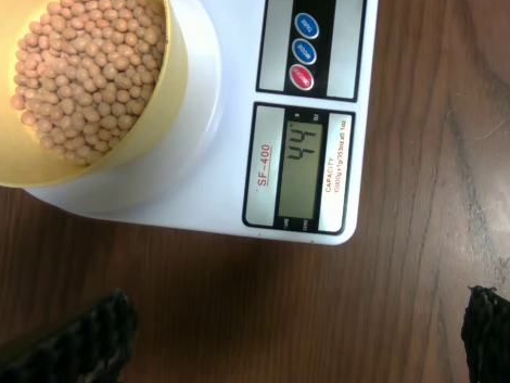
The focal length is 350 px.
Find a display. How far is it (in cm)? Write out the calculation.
Location: (304, 132)
Endpoints: (296, 217), (305, 123)
Apparent span = sqrt((305 - 296)**2 + (217 - 123)**2) = 94 px
Actual span ~ 5.2 cm
Distance = focal length * actual span / apparent span = 350 * 5.2 / 94 = 19.4 cm
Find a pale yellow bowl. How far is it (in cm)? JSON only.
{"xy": [0, 155], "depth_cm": 15.6}
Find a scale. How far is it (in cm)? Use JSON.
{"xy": [249, 173], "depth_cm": 19.5}
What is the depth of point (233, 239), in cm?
21.3
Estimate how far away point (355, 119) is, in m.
0.197
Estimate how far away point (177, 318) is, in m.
0.214
